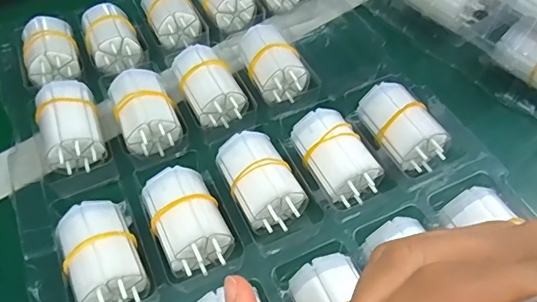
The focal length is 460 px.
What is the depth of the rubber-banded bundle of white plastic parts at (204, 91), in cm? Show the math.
Opposite edges: (183, 50), (228, 126)
Physical size ~ 6.6 cm
Size in pixels = sqrt((228 - 183)**2 + (126 - 50)**2) = 88 px
Depth = focal length * physical size / size in pixels = 460 * 6.6 / 88 = 34.5 cm
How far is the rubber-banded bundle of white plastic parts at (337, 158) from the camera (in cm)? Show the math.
Opposite edges: (298, 121), (363, 203)
Physical size ~ 6.9 cm
Size in pixels = sqrt((363 - 298)**2 + (203 - 121)**2) = 105 px
Depth = focal length * physical size / size in pixels = 460 * 6.9 / 105 = 30.2 cm
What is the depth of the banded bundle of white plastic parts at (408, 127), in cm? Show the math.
Opposite edges: (364, 95), (431, 171)
Physical size ~ 6.9 cm
Size in pixels = sqrt((431 - 364)**2 + (171 - 95)**2) = 101 px
Depth = focal length * physical size / size in pixels = 460 * 6.9 / 101 = 31.4 cm
